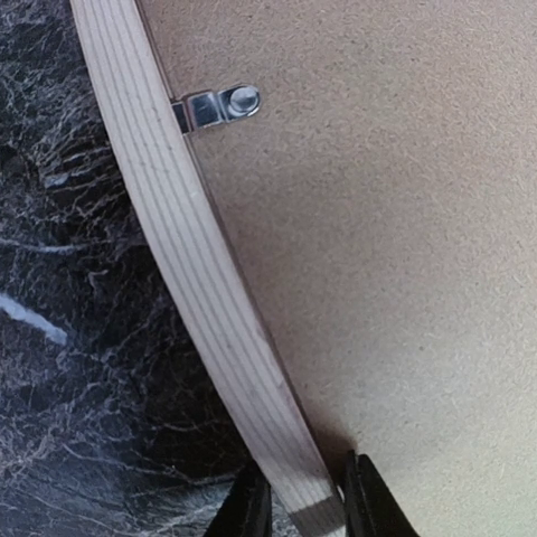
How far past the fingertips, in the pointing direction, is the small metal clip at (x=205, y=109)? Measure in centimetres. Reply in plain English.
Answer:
The axial distance from the jaws to the small metal clip at (x=205, y=109) is 2.8 cm.
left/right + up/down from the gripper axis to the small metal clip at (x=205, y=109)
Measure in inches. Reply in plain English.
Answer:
To line the gripper up with the small metal clip at (x=205, y=109) in its own frame, it should move 1.0 in left and 3.4 in up.
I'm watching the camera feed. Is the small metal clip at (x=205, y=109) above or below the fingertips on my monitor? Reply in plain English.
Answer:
In the picture, the small metal clip at (x=205, y=109) is above the fingertips.
